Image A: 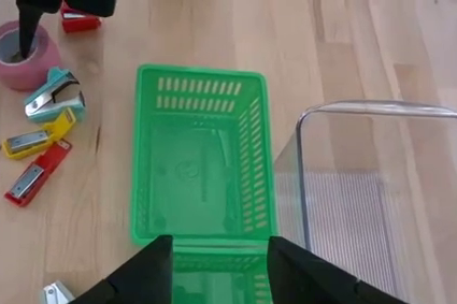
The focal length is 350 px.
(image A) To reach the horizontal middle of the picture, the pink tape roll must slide right.
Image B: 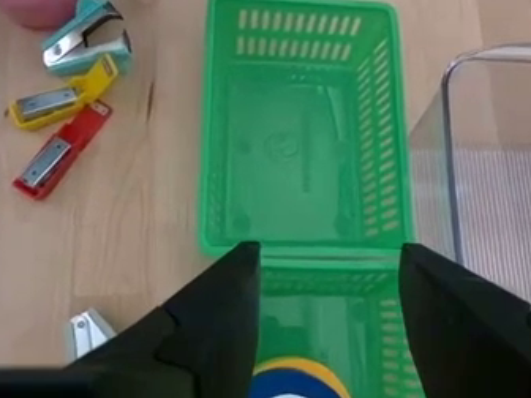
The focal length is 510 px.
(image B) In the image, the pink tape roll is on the left.
